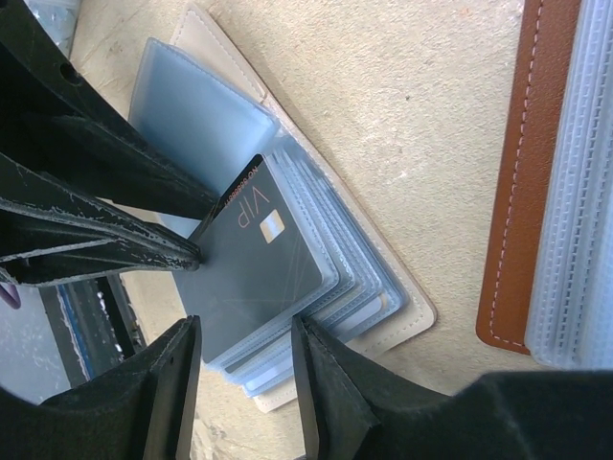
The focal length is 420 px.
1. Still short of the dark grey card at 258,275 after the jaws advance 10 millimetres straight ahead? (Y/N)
Y
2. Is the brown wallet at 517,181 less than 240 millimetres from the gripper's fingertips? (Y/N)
Y
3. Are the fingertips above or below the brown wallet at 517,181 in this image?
below
